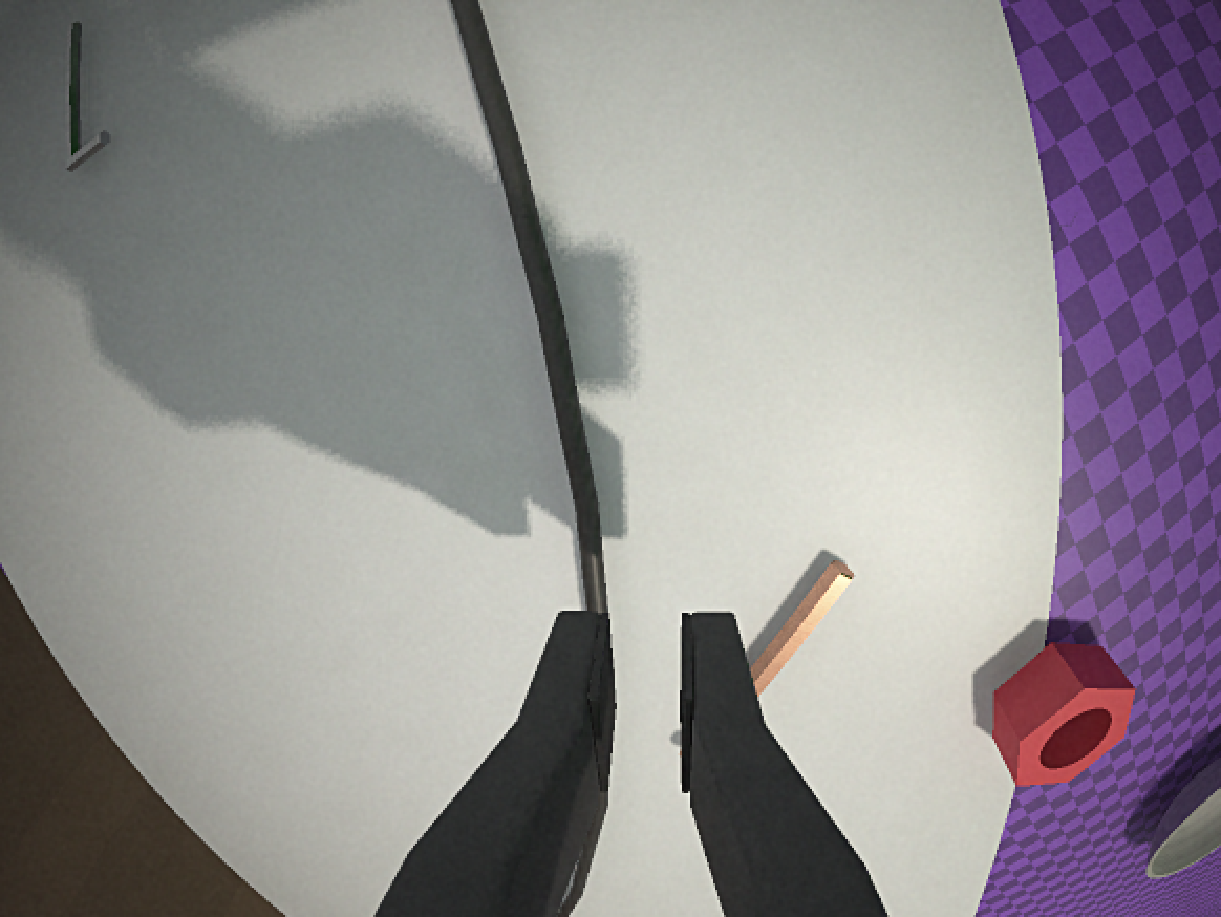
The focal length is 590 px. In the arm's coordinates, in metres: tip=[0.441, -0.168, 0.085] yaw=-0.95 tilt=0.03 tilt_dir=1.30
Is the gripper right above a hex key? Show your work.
Hex key: at (800, 624)
Spot straight below the gripper: (654, 558)
Offset right in the image ≈ 0.033 m
Offset up in the image ≈ -0.014 m
Image right, in the arm's axes = (cos(yaw), sin(yaw)) = (cos(-0.95), sin(-0.95)) = (0.582, -0.813)
Image up, in the arm's axes = (-sin(yaw), cos(yaw)) = (0.813, 0.582)
Move = offset right * image right + offset up * image up = 0.033 * (0.582, -0.813) + (-0.014) * (0.813, 0.582) = (0.008, -0.035) m
New position = tip + move = (0.441, -0.168) + (0.008, -0.035) = (0.449, -0.203) m
Distance to move = sqrt(0.008^2 + (-0.035)^2) = 0.036 m
Lined up (within 0.02 m)? 0.036 >= 0.02, so no
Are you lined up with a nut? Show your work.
Nut: at (1050, 704)
Spot straight below the gripper: (654, 558)
Offset right in the image ≈ 0.104 m
Offset up in the image ≈ -0.036 m
Image right, in the arm's axes = (cos(yaw), sin(yaw)) = (cos(-0.95), sin(-0.95)) = (0.582, -0.813)
Image up, in the arm's axes = (-sin(yaw), cos(yaw)) = (0.813, 0.582)
Move = offset right * image right + offset up * image up = 0.104 * (0.582, -0.813) + (-0.036) * (0.813, 0.582) = (0.031, -0.106) m
New position = tip + move = (0.441, -0.168) + (0.031, -0.106) = (0.472, -0.274) m
Distance to move = sqrt(0.031^2 + (-0.106)^2) = 0.110 m
Lined up (within 0.02 m)? 0.110 >= 0.02, so no
